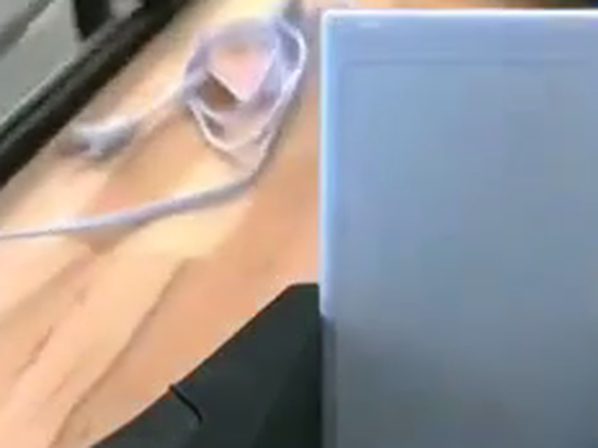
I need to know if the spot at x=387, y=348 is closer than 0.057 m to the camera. no
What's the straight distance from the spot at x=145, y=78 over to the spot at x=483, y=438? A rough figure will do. about 0.49 m
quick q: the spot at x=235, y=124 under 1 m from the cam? yes
